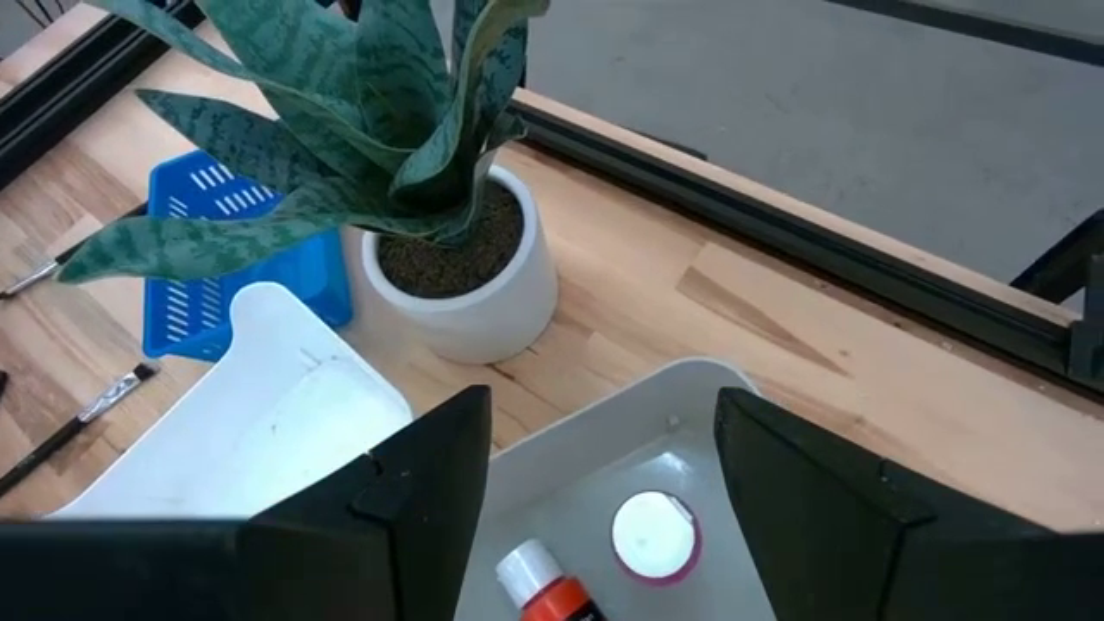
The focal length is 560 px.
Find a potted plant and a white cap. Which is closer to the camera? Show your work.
Potted plant: at (373, 152), depth ~ 20.6 cm
White cap: at (526, 570), depth ~ 25.3 cm
Compare the depths: 20.6 < 25.3
Answer: potted plant
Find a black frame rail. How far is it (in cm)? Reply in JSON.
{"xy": [1025, 338], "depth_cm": 27.6}
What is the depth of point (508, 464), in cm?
23.9
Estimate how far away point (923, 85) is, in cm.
143.2
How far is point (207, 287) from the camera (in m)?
0.379
